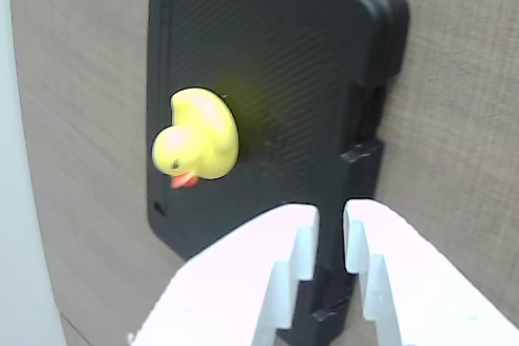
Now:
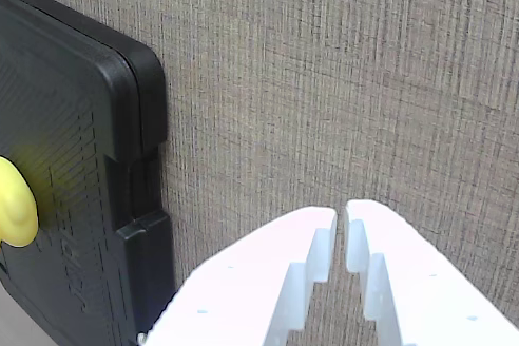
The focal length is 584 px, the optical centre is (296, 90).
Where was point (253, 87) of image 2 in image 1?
[499, 26]
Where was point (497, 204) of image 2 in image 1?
out of view
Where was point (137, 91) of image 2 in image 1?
[393, 23]
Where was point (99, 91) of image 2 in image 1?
[360, 23]
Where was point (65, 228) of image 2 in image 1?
[271, 157]
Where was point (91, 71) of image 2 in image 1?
[353, 1]
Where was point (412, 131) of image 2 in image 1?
out of view
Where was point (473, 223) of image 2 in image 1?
out of view
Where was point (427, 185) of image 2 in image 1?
out of view
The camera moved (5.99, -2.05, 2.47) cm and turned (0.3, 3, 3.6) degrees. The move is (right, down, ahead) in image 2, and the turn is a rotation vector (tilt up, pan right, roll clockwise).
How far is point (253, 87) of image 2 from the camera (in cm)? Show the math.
Same point in image 1: (499, 26)
Lens distortion: too large to triangulate
Depth ≈ 13.9 cm
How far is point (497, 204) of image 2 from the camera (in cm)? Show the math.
Same point in image 1: out of view, so can't triangulate
Depth ≈ 11.3 cm
